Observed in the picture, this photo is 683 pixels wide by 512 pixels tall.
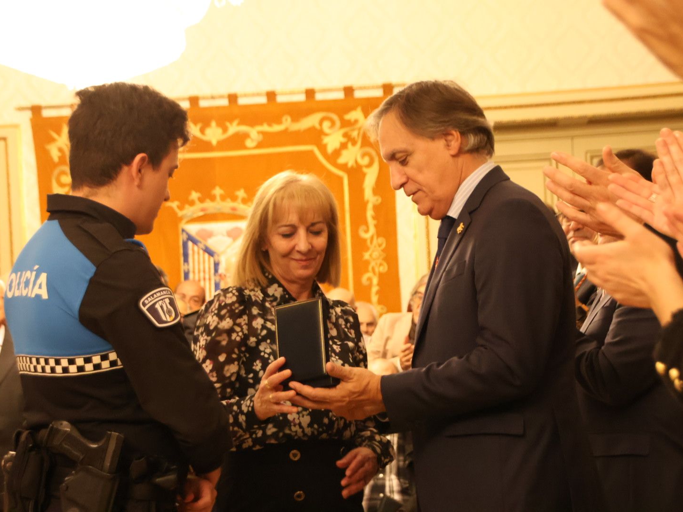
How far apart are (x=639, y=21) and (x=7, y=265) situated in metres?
6.66

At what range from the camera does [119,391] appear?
1.75 metres

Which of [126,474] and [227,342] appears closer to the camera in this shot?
[126,474]

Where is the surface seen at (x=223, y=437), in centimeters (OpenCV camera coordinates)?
(-29, 44, 184)

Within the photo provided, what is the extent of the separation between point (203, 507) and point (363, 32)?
221 inches

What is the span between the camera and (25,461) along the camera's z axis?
1721 millimetres

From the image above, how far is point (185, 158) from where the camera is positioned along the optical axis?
673 cm

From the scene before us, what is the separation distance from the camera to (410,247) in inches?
266

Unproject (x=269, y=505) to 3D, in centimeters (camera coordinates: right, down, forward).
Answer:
(-22, 76, 232)

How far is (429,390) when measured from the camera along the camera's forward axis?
1.86 metres

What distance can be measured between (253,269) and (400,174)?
0.69m

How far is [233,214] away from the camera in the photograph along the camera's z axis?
678 cm

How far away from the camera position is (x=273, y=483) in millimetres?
2329

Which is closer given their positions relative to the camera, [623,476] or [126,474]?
[126,474]

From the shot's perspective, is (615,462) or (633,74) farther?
(633,74)

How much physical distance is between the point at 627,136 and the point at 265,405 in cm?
559

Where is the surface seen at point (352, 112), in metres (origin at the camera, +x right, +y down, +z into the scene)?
(0.10, -1.27, 6.78)

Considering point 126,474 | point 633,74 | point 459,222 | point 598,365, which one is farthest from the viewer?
point 633,74

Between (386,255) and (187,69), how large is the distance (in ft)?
8.10

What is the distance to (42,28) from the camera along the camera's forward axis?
4.61 m

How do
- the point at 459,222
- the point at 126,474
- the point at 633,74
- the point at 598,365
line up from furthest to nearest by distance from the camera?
the point at 633,74 > the point at 598,365 > the point at 459,222 > the point at 126,474

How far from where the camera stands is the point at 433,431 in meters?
1.96

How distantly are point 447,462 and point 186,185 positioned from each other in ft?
17.2
